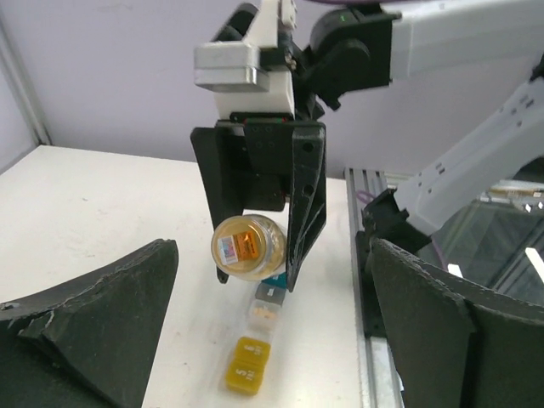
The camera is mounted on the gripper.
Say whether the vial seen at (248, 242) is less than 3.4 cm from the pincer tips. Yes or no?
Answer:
no
